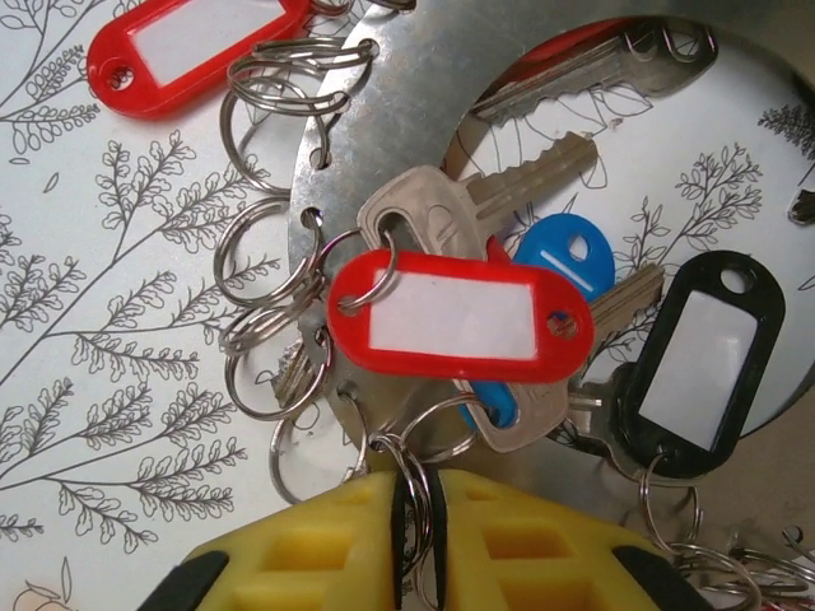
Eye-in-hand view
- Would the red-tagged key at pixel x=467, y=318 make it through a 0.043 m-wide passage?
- Yes
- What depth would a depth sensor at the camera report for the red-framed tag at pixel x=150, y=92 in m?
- It's about 0.100 m away.
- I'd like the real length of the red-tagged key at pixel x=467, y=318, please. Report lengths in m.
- Somewhere around 0.049 m.
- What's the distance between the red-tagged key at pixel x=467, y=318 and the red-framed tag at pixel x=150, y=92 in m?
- Best guess: 0.079 m.
